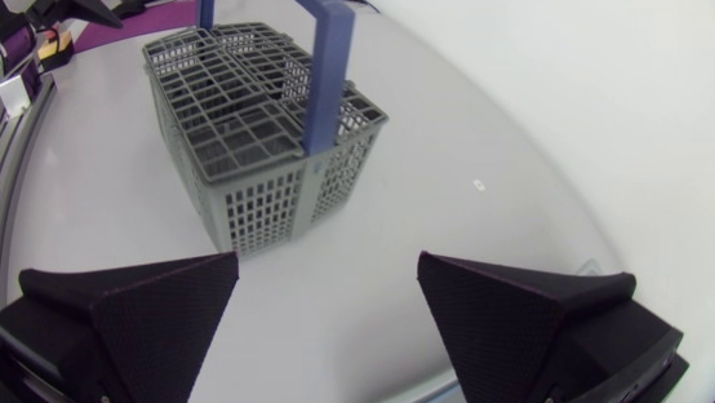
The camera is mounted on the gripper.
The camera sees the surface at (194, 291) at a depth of 6.8 centimetres.
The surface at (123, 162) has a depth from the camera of 26.0 centimetres.
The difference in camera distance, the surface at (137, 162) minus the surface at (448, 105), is -25.8 centimetres.
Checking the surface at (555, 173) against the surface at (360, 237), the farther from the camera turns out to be the surface at (555, 173).
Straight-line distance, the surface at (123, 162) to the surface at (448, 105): 53.9 centimetres.
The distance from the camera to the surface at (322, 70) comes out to 13.3 centimetres.
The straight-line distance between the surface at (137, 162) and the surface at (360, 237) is 26.8 centimetres.
